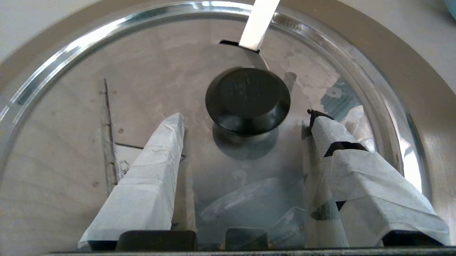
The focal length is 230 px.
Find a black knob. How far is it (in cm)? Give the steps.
Position in the image: (247, 94)
Edges: (205, 101), (290, 101)
Size in pixels = 290 − 205 = 85 px
True size ≈ 4.3 cm
Distance from the camera = focal length × true size ÷ size in pixels = 230 × 4.3 ÷ 85 = 11.6 cm
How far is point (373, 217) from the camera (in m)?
0.07
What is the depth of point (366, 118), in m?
0.13
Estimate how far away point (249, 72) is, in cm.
12.1
